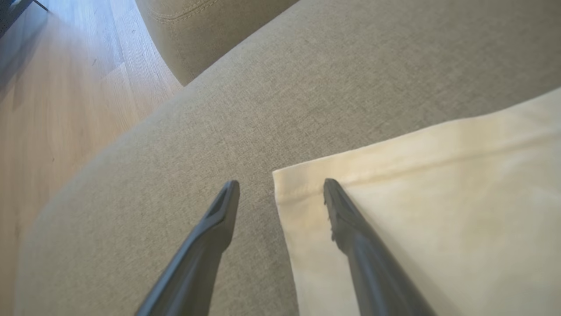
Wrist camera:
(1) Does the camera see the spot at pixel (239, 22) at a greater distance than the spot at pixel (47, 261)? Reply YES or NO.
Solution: YES.
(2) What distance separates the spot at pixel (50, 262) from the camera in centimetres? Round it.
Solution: 18 centimeters.
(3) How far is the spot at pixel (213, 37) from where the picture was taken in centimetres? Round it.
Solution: 31 centimeters.
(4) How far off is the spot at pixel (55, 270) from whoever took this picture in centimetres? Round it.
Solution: 17 centimeters.
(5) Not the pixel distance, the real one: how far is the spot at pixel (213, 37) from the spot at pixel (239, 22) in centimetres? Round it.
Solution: 4 centimeters.
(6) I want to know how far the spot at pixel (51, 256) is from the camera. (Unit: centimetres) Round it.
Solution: 18 centimeters.
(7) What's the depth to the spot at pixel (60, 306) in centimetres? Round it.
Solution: 16 centimeters.
